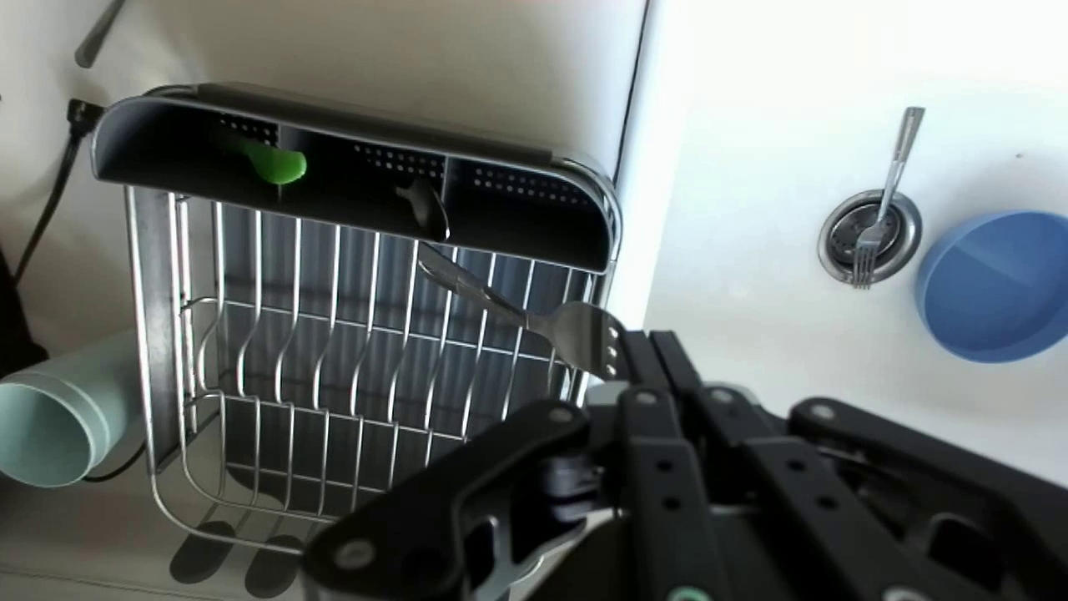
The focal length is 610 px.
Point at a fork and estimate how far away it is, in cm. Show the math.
Location: (869, 240)
Edges: (855, 288), (912, 106)
Apparent span = sqrt((912 - 855)**2 + (288 - 106)**2) = 191 px
True span ~ 20.6 cm
Distance from the camera = focal length * true span / apparent span = 610 * 20.6 / 191 = 65.8 cm
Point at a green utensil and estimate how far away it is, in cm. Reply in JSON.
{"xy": [279, 165], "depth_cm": 34.6}
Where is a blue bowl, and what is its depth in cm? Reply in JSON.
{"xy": [991, 282], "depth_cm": 69.9}
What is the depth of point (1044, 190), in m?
0.67
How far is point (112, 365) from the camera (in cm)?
48.5
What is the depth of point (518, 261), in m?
0.48
